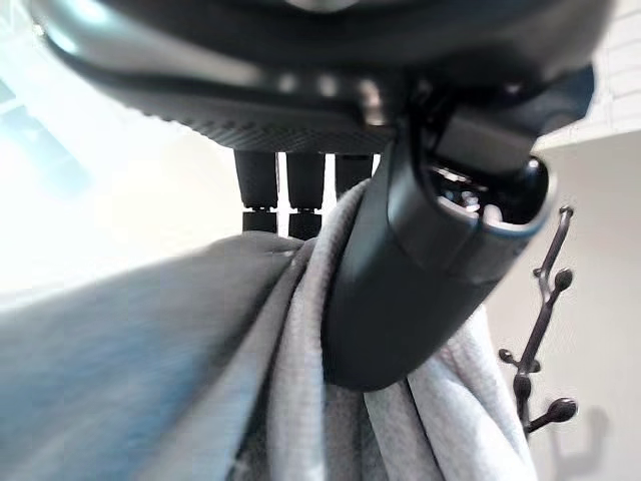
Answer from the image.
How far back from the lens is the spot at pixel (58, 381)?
6.1 centimetres.
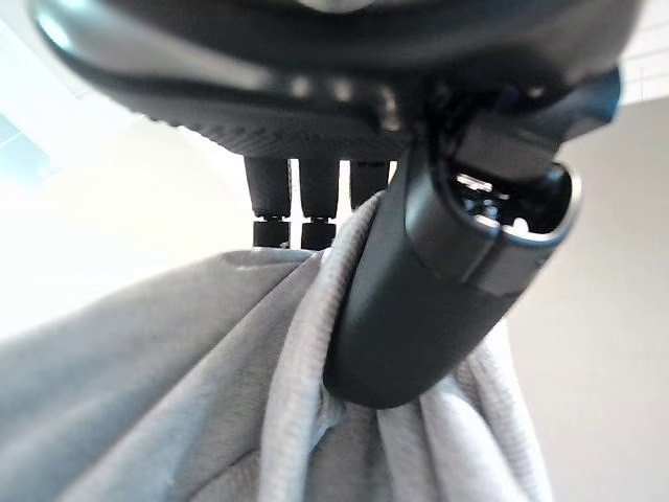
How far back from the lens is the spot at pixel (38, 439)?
8.0 centimetres.
